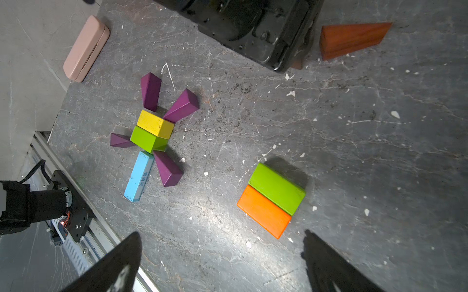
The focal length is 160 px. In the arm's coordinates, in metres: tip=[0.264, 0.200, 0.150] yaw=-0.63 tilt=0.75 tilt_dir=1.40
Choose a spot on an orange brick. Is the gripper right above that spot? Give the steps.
Orange brick: pixel (263, 211)
Spot straight below the gripper: (262, 209)
Offset right in the image ≈ 0.001 m
Offset up in the image ≈ -0.002 m
Image right, in the arm's axes = (cos(yaw), sin(yaw)) = (cos(-0.63), sin(-0.63)) = (0.808, -0.589)
Image up, in the arm's axes = (-sin(yaw), cos(yaw)) = (0.589, 0.808)
Move = offset right × image right + offset up × image up = 0.001 × (0.808, -0.589) + (-0.002) × (0.589, 0.808) = (0.000, -0.002) m
Target = tip + move = (0.264, 0.200) + (0.000, -0.002) = (0.264, 0.198) m
Distance to move = √(0.000² + (-0.002)²) = 0.002 m
Lined up (within 0.02 m)? 0.002 < 0.02, so yes
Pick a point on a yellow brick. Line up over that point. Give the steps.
Yellow brick: pixel (155, 124)
Spot straight below the gripper: (262, 209)
Offset right in the image ≈ -0.176 m
Offset up in the image ≈ 0.118 m
Image right, in the arm's axes = (cos(yaw), sin(yaw)) = (cos(-0.63), sin(-0.63)) = (0.808, -0.589)
Image up, in the arm's axes = (-sin(yaw), cos(yaw)) = (0.589, 0.808)
Move = offset right × image right + offset up × image up = -0.176 × (0.808, -0.589) + 0.118 × (0.589, 0.808) = (-0.073, 0.199) m
Target = tip + move = (0.264, 0.200) + (-0.073, 0.199) = (0.191, 0.399) m
Distance to move = √((-0.073)² + 0.199²) = 0.212 m
Already lined up (within 0.02 m)? 0.212 ≥ 0.02, so no
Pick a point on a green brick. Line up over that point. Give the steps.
Green brick: pixel (148, 139)
Spot straight below the gripper: (262, 209)
Offset right in the image ≈ -0.191 m
Offset up in the image ≈ 0.096 m
Image right, in the arm's axes = (cos(yaw), sin(yaw)) = (cos(-0.63), sin(-0.63)) = (0.808, -0.589)
Image up, in the arm's axes = (-sin(yaw), cos(yaw)) = (0.589, 0.808)
Move = offset right × image right + offset up × image up = -0.191 × (0.808, -0.589) + 0.096 × (0.589, 0.808) = (-0.098, 0.190) m
Target = tip + move = (0.264, 0.200) + (-0.098, 0.190) = (0.166, 0.390) m
Distance to move = √((-0.098)² + 0.190²) = 0.214 m
Already lined up (within 0.02 m)? 0.214 ≥ 0.02, so no
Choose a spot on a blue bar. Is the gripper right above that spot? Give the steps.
Blue bar: pixel (139, 176)
Spot straight below the gripper: (262, 209)
Offset right in the image ≈ -0.224 m
Offset up in the image ≈ 0.037 m
Image right, in the arm's axes = (cos(yaw), sin(yaw)) = (cos(-0.63), sin(-0.63)) = (0.808, -0.589)
Image up, in the arm's axes = (-sin(yaw), cos(yaw)) = (0.589, 0.808)
Move = offset right × image right + offset up × image up = -0.224 × (0.808, -0.589) + 0.037 × (0.589, 0.808) = (-0.159, 0.162) m
Target = tip + move = (0.264, 0.200) + (-0.159, 0.162) = (0.105, 0.362) m
Distance to move = √((-0.159)² + 0.162²) = 0.227 m
Lined up (within 0.02 m)? 0.227 ≥ 0.02, so no
